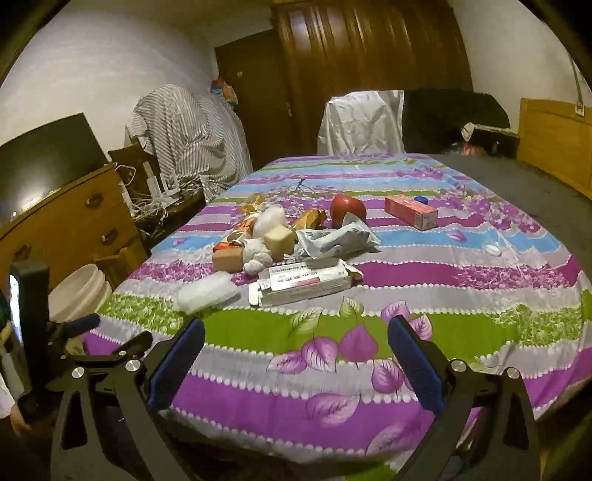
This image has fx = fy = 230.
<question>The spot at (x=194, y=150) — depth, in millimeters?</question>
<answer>1320</answer>
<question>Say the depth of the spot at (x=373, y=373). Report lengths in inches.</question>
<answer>7</answer>
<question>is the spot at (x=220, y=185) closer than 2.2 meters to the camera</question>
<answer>yes</answer>
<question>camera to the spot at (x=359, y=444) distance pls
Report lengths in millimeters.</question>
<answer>125</answer>
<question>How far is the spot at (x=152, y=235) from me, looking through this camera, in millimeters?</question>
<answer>1061</answer>
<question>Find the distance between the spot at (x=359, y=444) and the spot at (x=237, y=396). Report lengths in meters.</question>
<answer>0.11</answer>
